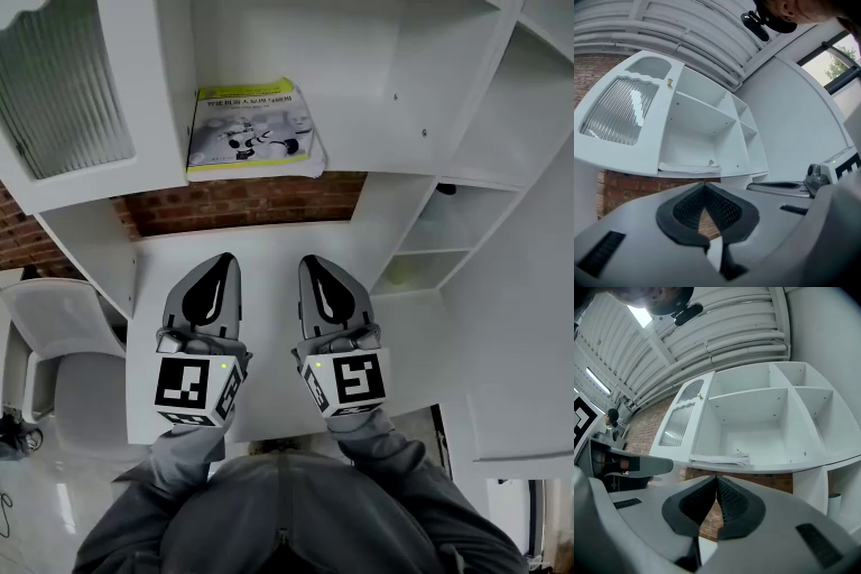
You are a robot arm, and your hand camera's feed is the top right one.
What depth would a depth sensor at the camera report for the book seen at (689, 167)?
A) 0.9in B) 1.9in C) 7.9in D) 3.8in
C
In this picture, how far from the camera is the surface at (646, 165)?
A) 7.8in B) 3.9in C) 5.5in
C
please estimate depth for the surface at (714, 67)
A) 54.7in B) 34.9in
B
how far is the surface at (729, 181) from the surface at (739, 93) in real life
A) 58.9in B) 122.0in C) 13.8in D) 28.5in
A
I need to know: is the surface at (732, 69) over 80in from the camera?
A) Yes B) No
B
